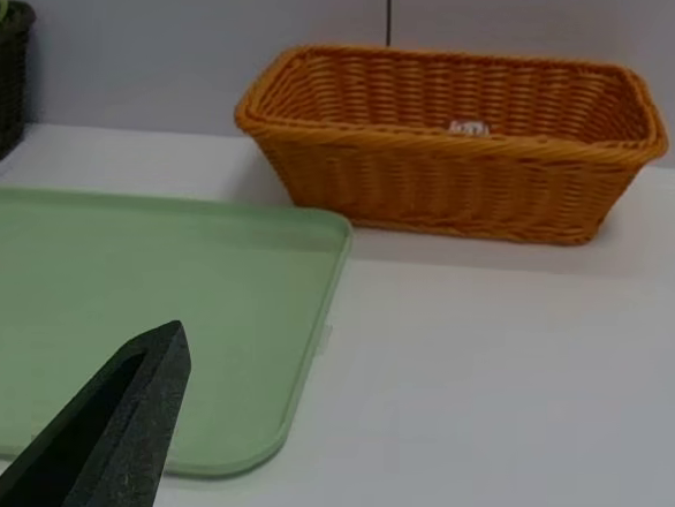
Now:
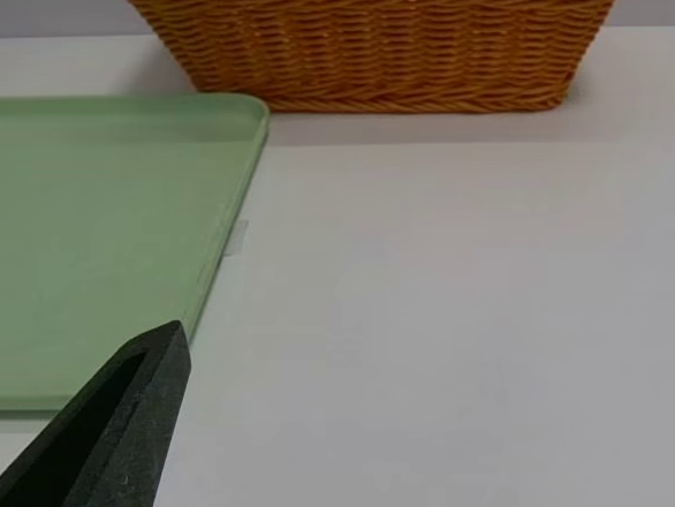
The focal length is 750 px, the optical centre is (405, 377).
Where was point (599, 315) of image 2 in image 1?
[602, 434]
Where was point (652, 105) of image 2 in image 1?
[667, 248]
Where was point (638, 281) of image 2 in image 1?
[636, 409]
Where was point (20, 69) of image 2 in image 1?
[145, 164]
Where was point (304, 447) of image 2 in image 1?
out of view
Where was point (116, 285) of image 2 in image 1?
[232, 372]
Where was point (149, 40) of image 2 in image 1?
[250, 145]
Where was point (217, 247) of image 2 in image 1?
[309, 348]
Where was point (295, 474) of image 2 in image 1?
out of view
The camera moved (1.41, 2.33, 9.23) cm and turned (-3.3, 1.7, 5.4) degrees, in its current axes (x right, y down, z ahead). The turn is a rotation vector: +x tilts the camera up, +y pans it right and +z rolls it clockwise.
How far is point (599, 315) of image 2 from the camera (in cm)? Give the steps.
Match in image 1: (602, 434)
Lens distortion: small
Corrected for the turn = (602, 434) rotated by (3.3, -1.7, -5.4) degrees = (580, 373)
Shift in y = 373 - 315 = 58 px
Pixels from centre = 373 - 377 = -4 px
Depth = (focal length * move down - pixels from centre * move ahead) / shift = (750 * 2.33 - (-4) * 9.23) / 58 = (1747.5 - (-36.92)) / 58 = 1784.42 / 58 = 30.8 cm
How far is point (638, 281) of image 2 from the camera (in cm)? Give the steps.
Match in image 1: (636, 409)
Lens distortion: small
Corrected for the turn = (636, 409) rotated by (3.3, -1.7, -5.4) degrees = (612, 345)
Shift in y = 345 - 281 = 64 px
Pixels from centre = 345 - 377 = -32 px
Depth = (focal length * move down - pixels from centre * move ahead) / shift = (750 * 2.33 - (-32) * 9.23) / 64 = (1747.5 - (-295.36)) / 64 = 2042.86 / 64 = 31.9 cm
